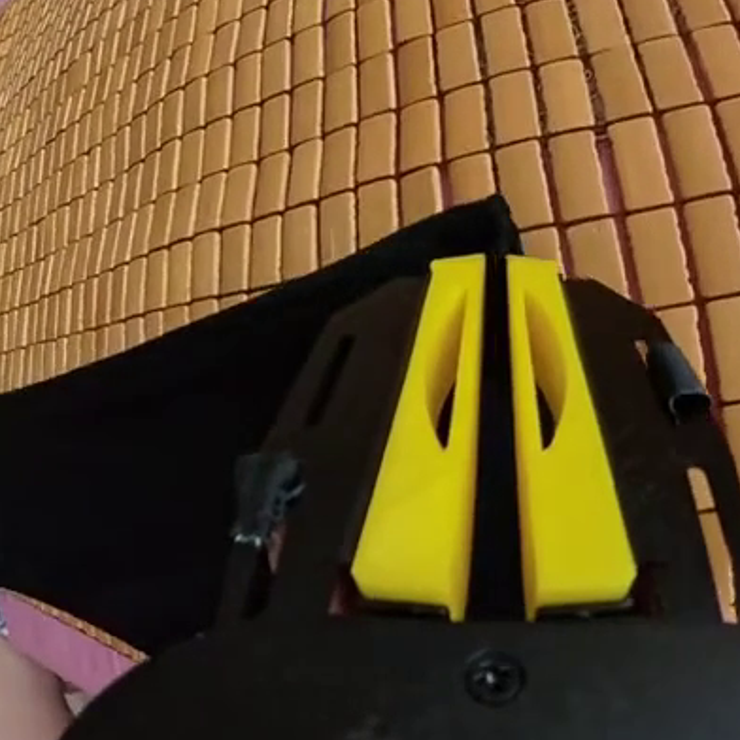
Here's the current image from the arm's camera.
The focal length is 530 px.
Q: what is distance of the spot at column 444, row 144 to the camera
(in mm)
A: Depth: 216 mm.
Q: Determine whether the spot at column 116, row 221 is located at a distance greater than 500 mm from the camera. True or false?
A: False.
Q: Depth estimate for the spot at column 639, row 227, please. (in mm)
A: Maybe 170 mm.
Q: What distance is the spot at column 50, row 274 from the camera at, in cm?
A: It's about 41.4 cm away.
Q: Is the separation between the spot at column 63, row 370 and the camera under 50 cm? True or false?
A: True.
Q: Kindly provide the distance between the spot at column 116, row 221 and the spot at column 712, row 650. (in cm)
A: roughly 40.6 cm
